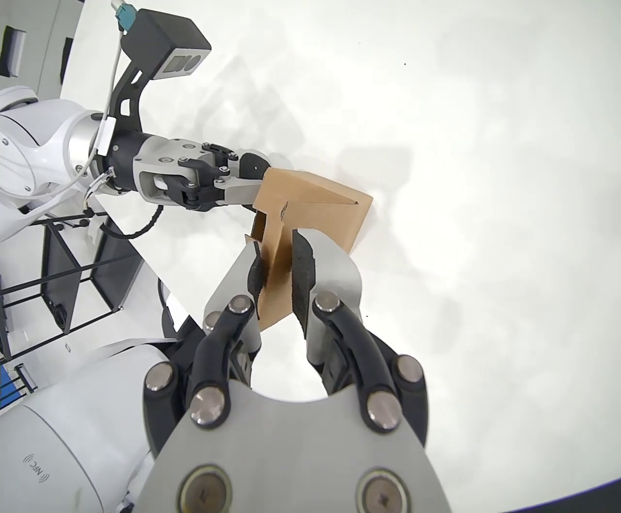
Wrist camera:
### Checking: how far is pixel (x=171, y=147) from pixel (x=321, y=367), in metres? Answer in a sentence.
In the real scene, pixel (x=171, y=147) and pixel (x=321, y=367) are separated by 0.216 metres, point to point.

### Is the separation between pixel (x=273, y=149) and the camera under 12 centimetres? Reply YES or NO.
NO

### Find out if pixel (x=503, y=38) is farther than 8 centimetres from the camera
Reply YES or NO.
YES

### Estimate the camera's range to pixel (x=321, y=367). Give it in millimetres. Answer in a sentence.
From where the picture was taken, pixel (x=321, y=367) is about 91 millimetres away.

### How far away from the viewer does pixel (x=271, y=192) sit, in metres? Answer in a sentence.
Along the camera's viewing axis, pixel (x=271, y=192) is 0.137 metres out.

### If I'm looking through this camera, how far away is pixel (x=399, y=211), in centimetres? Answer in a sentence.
Seen from the camera, pixel (x=399, y=211) lies at a depth of 23.3 centimetres.

